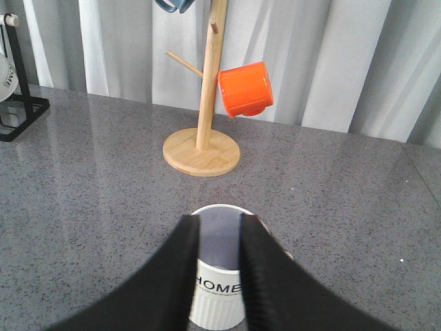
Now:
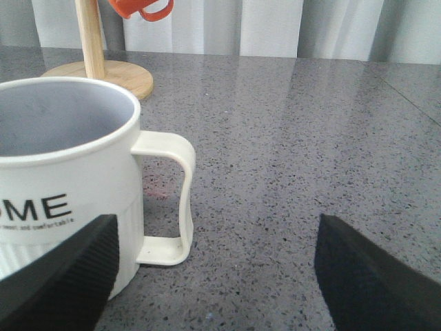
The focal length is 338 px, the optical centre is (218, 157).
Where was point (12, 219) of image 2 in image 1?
[217, 291]
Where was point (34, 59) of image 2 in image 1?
[152, 118]
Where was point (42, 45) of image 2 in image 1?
[153, 101]
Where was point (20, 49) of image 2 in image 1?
[139, 105]
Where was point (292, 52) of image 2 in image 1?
[345, 127]
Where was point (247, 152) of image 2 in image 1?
[307, 230]
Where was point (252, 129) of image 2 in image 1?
[311, 209]
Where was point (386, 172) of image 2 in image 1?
[401, 260]
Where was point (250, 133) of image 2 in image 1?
[309, 212]
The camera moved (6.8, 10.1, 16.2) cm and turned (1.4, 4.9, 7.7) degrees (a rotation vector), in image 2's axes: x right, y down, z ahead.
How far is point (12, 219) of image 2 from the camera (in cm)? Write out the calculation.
In image 1: (217, 291)
Lens distortion: small
Corrected for the turn = (217, 291) rotated by (-1.4, -4.9, -7.7) degrees = (207, 302)
Parallax in x = 207 - 12 = 195 px
Pixels from centre = 207 - 218 = -11 px
Depth = (focal length * move right - pixels from centre * move ahead) / parallax = (338 * 6.8 - (-11) * 16.2) / 195 = (2298.4 - (-178.2)) / 195 = 2476.6 / 195 = 12.7 cm
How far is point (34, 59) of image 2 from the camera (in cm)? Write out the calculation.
In image 1: (152, 118)
Lens distortion: small
Corrected for the turn = (152, 118) rotated by (-1.4, -4.9, -7.7) degrees = (117, 137)
Parallax in x = 117 - 34 = 83 px
Pixels from centre = 117 - 218 = -101 px
Depth = (focal length * move right - pixels from centre * move ahead) / parallax = (338 * 6.8 - (-101) * 16.2) / 83 = (2298.4 - (-1636.2)) / 83 = 3934.6 / 83 = 47.4 cm
